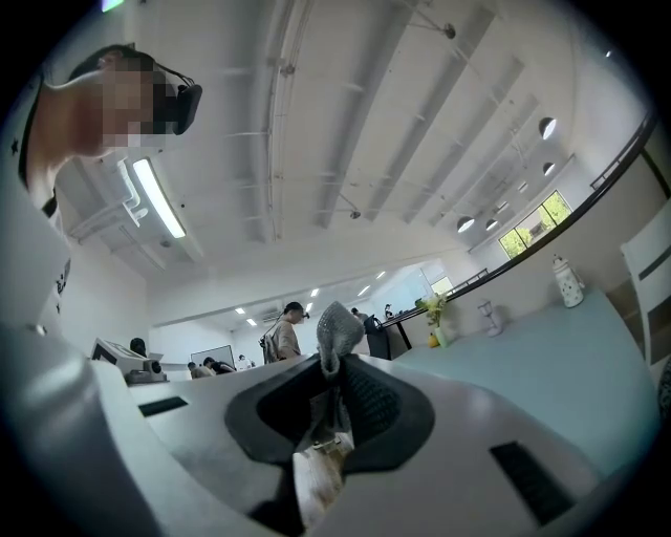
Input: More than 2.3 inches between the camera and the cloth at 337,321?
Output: Yep
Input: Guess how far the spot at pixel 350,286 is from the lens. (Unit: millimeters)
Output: 5642 millimeters
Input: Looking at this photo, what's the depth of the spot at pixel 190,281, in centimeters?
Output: 235.9 centimeters
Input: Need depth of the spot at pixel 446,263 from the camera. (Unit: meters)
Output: 4.657 meters
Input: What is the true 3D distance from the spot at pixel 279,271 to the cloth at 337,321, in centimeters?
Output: 304.8 centimeters
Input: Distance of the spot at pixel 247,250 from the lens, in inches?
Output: 116.9 inches
